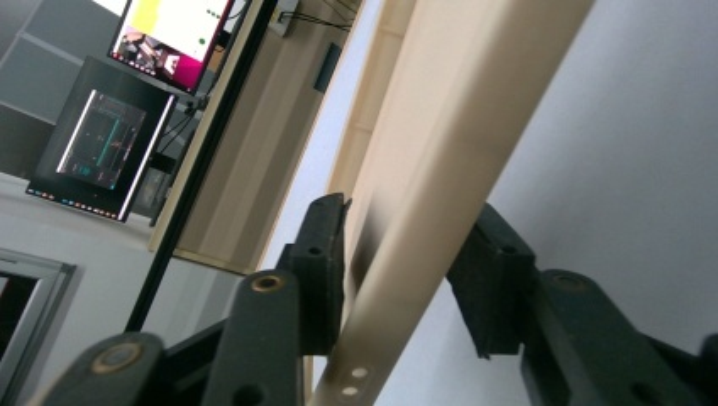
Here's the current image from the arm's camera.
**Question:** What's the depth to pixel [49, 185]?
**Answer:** 147.7 cm

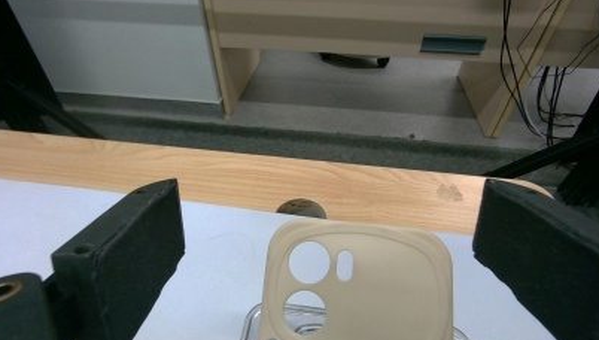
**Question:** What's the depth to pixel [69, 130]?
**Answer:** 139.5 cm

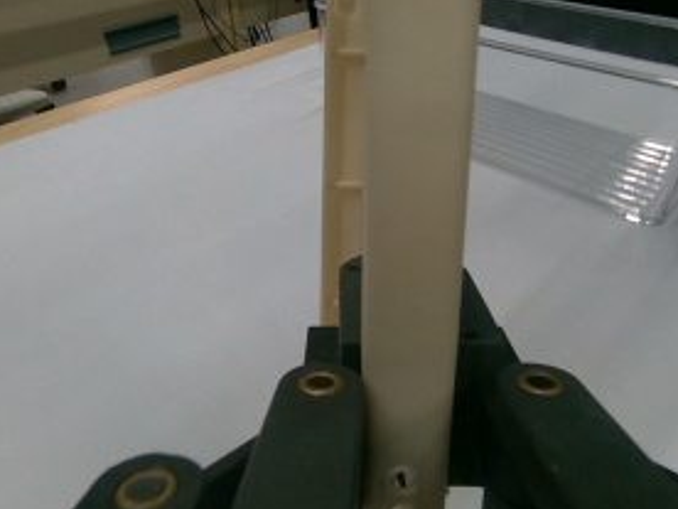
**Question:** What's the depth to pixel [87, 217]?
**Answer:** 30.3 cm

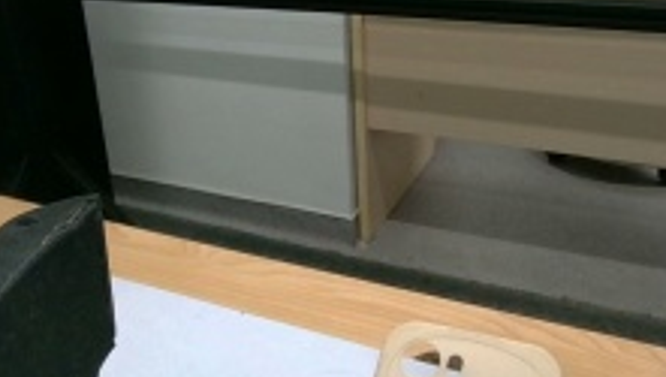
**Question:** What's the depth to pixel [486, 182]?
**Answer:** 201.6 cm

